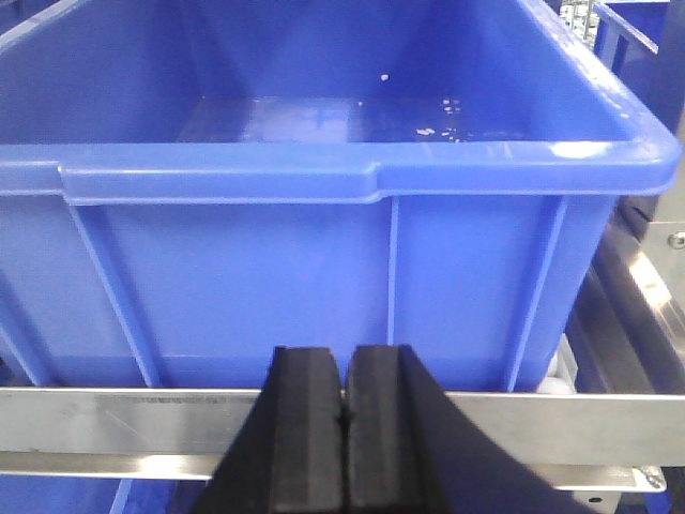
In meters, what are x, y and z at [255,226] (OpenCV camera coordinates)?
(-0.038, -0.006, 0.232)

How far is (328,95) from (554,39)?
0.385m

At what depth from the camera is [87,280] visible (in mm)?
256

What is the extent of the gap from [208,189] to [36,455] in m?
0.265

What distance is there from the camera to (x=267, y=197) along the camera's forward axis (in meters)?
0.202

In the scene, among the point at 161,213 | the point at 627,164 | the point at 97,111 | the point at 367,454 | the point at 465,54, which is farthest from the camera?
the point at 465,54

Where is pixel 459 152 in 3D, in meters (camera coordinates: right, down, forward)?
(0.044, -0.033, 0.202)

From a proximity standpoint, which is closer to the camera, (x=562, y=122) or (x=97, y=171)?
(x=97, y=171)

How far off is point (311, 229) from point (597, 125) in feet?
0.438

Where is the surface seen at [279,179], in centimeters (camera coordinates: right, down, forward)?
(-2.4, -2.3, 19.9)

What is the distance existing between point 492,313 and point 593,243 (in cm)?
5.8

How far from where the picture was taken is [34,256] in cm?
24.8

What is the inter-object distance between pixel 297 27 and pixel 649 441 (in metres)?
0.523

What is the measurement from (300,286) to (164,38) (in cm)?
41.0

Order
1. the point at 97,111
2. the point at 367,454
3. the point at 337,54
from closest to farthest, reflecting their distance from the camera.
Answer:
the point at 367,454, the point at 97,111, the point at 337,54

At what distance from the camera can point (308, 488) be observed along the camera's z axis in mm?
75

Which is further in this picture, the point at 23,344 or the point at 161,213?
the point at 23,344

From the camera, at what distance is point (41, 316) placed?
0.275 meters

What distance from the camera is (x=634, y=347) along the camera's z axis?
348 millimetres

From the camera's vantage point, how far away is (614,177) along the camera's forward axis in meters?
0.195

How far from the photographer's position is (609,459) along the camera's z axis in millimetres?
309

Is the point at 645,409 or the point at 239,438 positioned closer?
the point at 239,438

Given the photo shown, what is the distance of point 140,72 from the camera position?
0.493 metres
